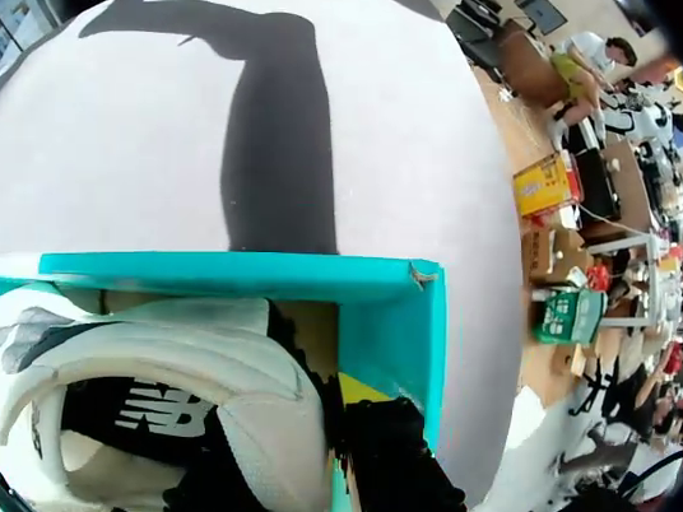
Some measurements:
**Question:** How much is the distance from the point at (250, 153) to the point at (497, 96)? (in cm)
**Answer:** Roughly 212.1 cm.

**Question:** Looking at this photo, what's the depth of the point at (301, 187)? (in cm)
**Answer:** Roughly 22.8 cm.

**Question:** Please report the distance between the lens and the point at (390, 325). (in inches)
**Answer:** Roughly 4.6 in.

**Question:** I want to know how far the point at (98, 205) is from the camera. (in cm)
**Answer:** Roughly 17.9 cm.

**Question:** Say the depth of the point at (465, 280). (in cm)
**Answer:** Roughly 25.6 cm.

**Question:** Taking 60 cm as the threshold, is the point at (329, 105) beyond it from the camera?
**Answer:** No.

